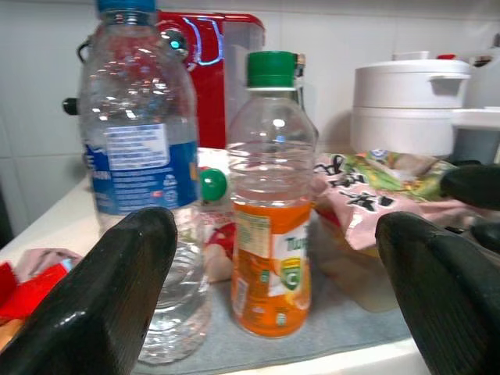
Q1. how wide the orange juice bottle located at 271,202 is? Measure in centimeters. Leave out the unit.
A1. 4.8

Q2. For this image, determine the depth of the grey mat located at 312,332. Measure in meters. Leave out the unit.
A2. 0.223

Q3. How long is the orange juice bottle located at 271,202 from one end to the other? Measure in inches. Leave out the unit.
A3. 7.1

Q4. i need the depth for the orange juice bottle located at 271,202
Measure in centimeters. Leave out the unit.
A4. 18.9

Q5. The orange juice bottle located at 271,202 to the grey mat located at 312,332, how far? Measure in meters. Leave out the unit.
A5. 0.104

